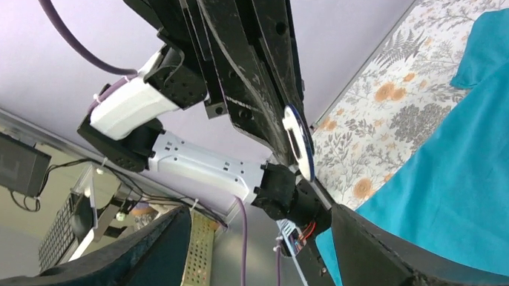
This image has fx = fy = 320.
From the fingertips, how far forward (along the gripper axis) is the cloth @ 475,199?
6.0 inches more.
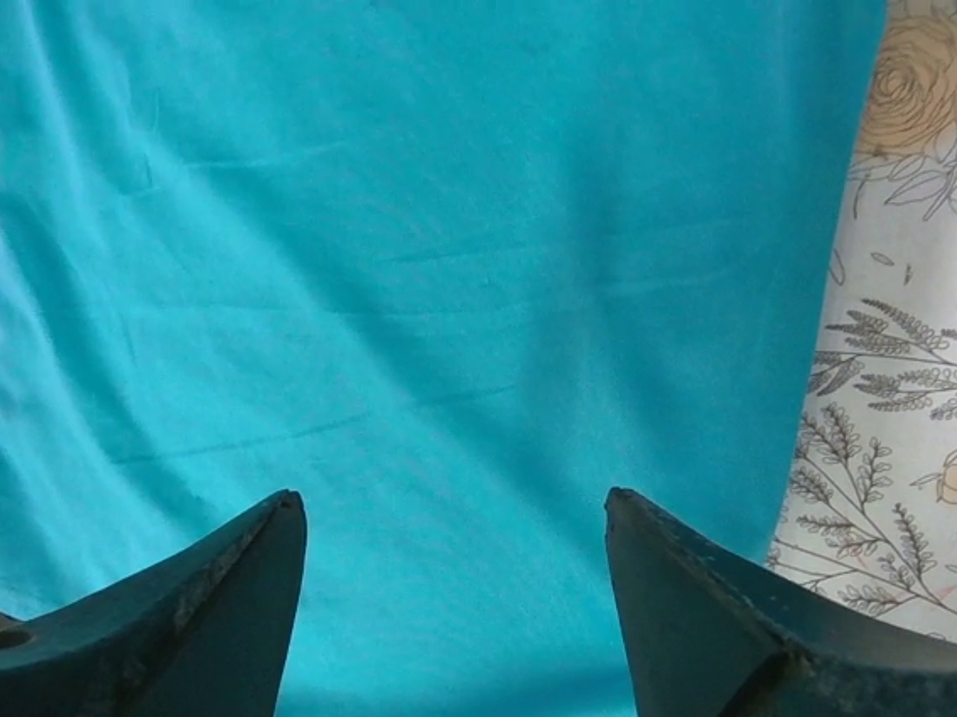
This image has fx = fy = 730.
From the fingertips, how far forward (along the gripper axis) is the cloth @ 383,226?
6.9 inches more.
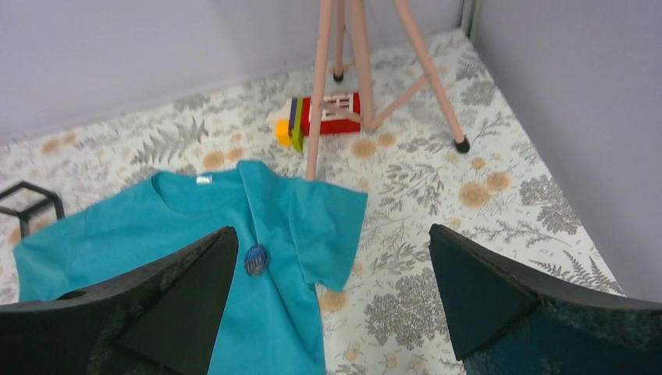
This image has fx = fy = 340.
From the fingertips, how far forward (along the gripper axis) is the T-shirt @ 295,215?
8.3 inches more.
